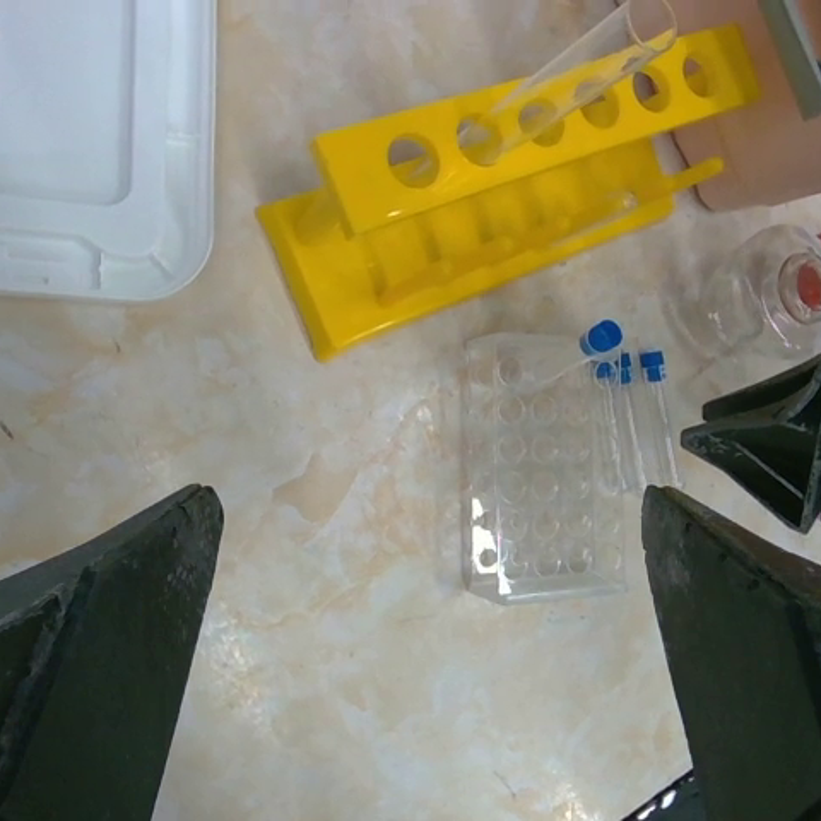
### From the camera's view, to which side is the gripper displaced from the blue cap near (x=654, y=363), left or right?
left

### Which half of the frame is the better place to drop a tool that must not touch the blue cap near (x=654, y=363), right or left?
left

